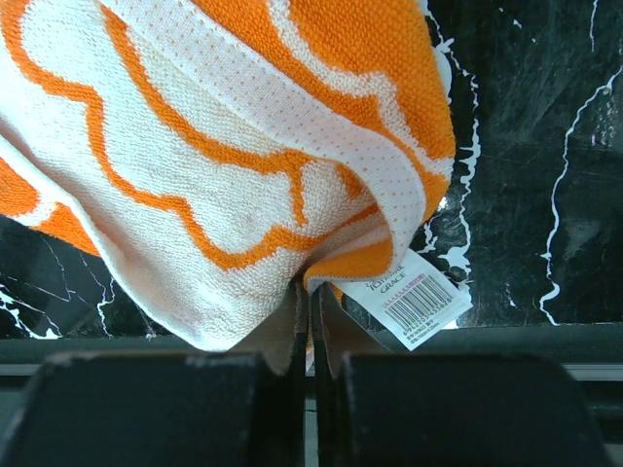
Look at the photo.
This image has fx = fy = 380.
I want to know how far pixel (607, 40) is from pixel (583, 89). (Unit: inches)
0.5 inches
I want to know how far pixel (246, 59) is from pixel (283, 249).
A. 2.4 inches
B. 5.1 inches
A.
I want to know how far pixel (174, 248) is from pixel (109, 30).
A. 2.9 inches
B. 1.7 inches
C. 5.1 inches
A.
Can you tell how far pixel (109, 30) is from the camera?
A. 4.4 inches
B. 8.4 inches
A.
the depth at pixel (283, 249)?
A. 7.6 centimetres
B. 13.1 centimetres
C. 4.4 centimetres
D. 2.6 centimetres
B.
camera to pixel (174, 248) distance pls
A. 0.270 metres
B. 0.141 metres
B.
